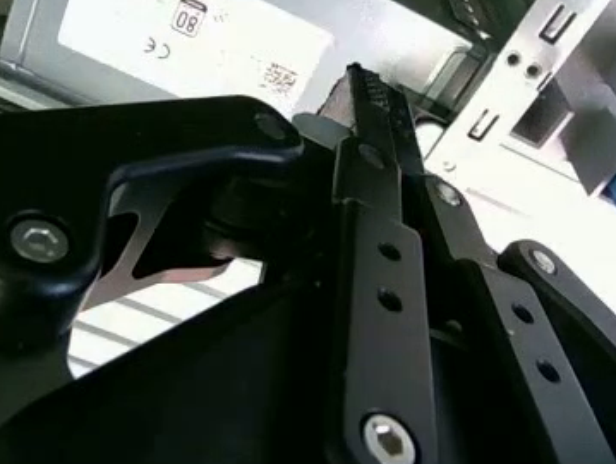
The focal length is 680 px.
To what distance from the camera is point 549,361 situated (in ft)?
0.287

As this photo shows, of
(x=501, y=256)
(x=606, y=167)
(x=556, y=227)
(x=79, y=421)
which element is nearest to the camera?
(x=79, y=421)

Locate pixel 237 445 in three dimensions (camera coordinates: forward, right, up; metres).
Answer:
(0.068, -0.007, -0.020)

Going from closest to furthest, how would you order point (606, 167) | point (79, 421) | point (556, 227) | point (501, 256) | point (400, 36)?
1. point (79, 421)
2. point (501, 256)
3. point (400, 36)
4. point (606, 167)
5. point (556, 227)

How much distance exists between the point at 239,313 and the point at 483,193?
1.207 feet

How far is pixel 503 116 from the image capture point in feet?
0.674

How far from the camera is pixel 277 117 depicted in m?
0.118

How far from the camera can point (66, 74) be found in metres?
0.218

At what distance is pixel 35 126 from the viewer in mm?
89

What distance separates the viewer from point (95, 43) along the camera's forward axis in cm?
21.1

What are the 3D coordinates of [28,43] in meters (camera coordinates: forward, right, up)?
(0.212, -0.089, 0.060)

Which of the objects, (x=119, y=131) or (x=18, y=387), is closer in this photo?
(x=18, y=387)

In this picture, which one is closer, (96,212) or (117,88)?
(96,212)

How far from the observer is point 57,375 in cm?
7.6

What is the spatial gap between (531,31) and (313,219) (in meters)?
0.113

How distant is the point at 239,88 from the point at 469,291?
0.140m

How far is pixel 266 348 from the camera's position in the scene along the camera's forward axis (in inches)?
3.16

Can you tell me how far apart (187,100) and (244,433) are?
0.059 m

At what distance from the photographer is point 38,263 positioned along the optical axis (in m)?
0.072

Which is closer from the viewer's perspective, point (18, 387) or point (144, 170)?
point (18, 387)

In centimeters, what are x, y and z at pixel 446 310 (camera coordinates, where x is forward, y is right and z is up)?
(10.4, 2.1, -1.2)

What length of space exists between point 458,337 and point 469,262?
0.012 metres

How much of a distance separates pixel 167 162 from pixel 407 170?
0.164ft
